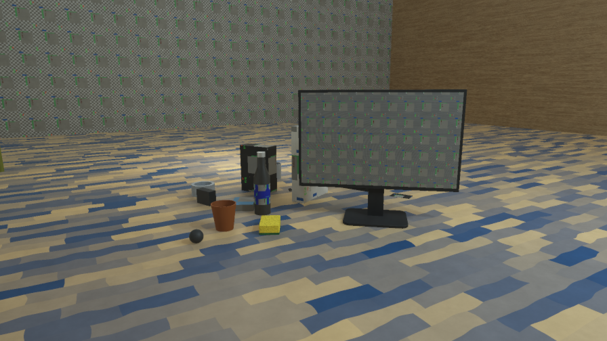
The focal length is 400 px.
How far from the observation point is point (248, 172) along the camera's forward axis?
1771mm

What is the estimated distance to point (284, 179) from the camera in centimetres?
201.0

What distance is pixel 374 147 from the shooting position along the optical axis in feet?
4.46

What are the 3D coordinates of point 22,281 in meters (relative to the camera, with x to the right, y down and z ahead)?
(-0.694, 0.273, 0.981)

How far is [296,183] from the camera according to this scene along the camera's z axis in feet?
5.26

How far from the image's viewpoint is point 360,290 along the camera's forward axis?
92.7cm

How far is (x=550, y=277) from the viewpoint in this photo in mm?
983

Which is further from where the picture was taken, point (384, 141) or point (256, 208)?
point (256, 208)

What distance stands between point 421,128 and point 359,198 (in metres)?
0.46

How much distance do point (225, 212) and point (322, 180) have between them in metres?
0.36

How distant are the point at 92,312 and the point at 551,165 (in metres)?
2.42

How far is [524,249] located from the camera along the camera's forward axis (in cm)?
115.2

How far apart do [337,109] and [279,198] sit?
0.51 metres

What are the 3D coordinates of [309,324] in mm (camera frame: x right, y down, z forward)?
(12, 309, 798)

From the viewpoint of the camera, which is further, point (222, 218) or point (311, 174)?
point (311, 174)

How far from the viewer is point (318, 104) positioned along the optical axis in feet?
4.47

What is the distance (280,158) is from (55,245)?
153.1cm

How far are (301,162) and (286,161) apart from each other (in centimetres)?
107.4

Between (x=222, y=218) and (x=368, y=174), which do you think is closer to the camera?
(x=222, y=218)

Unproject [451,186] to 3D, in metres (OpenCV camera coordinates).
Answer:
(0.499, 0.054, 1.341)

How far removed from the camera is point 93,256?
3.669ft
